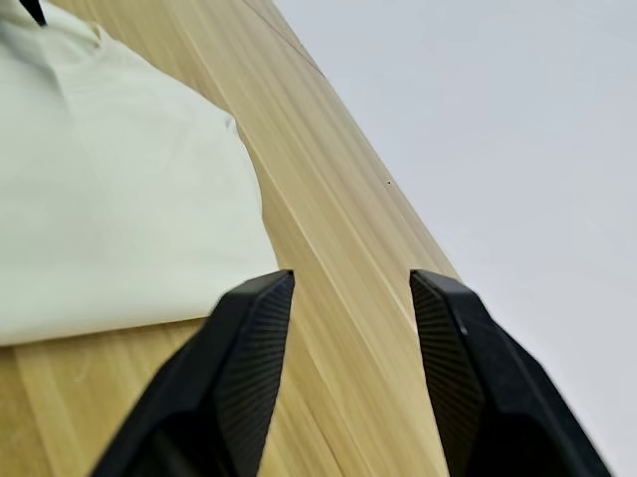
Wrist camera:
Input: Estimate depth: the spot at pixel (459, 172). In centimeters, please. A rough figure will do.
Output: ~54 centimeters
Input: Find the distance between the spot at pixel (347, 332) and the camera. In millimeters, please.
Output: ~275 millimeters
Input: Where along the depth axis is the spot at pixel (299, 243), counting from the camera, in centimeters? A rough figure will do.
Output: ~30 centimeters
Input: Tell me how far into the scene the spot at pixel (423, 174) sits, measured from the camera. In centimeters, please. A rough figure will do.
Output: ~56 centimeters
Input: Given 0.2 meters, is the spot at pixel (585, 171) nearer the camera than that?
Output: no
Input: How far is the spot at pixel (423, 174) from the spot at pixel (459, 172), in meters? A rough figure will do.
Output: ~0.06 meters
